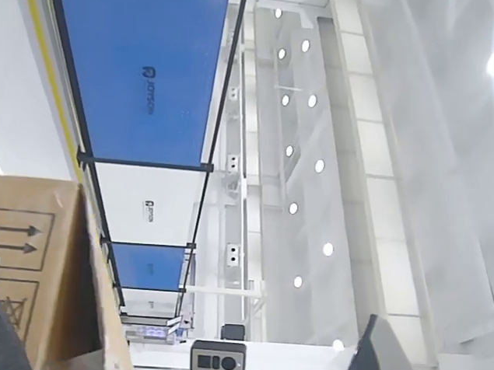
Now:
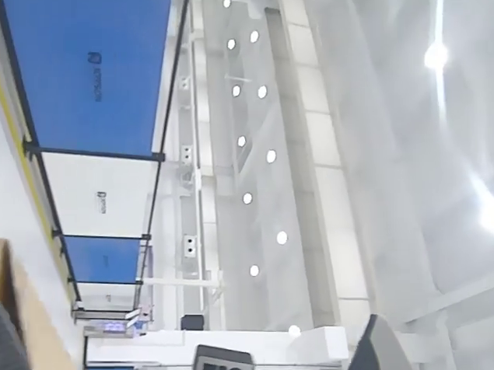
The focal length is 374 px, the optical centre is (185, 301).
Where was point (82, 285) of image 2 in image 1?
[126, 291]
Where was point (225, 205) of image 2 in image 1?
[271, 215]
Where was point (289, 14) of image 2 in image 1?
[342, 22]
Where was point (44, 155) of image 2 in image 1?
[97, 164]
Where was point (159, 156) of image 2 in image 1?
[208, 167]
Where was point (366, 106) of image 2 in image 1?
[422, 115]
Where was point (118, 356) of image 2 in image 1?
[157, 362]
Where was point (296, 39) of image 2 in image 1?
[349, 47]
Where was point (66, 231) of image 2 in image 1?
[114, 238]
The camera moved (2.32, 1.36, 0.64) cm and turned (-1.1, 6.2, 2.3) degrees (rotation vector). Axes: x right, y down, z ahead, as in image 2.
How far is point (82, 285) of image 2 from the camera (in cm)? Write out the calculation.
In image 1: (126, 291)
Lens distortion: small
Without the rotation = (126, 291) rotated by (1.1, -6.2, -2.3) degrees = (83, 287)
Disparity in y = 287 - 285 = 2 px, too small to triangulate
Depth by eye ≈ 558.9 cm
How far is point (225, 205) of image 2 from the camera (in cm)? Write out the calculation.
In image 1: (271, 215)
Lens distortion: small
Without the rotation = (271, 215) rotated by (1.1, -6.2, -2.3) degrees = (226, 207)
Disparity in y = 207 - 205 = 2 px, too small to triangulate
Depth by eye ≈ 730.9 cm
